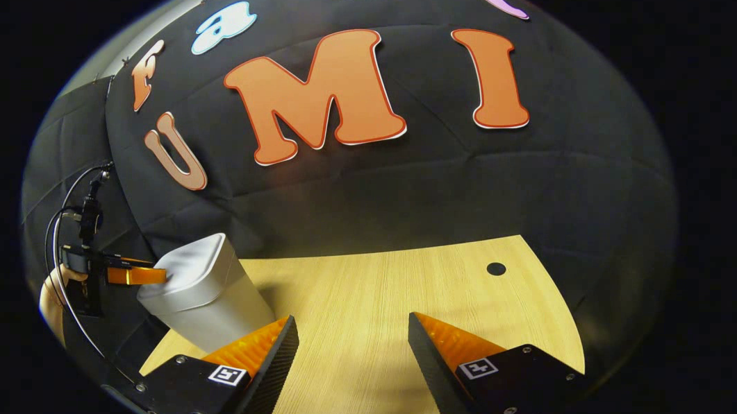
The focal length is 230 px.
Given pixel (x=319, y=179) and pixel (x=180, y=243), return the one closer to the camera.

Looking at pixel (x=319, y=179) and pixel (x=180, y=243), the camera sits closer to pixel (x=319, y=179).

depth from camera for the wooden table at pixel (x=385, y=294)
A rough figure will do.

From the lens, the wooden table at pixel (x=385, y=294) is about 53 centimetres away.

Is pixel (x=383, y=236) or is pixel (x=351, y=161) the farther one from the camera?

Between pixel (x=383, y=236) and pixel (x=351, y=161), the more distant from the lens is pixel (x=383, y=236).

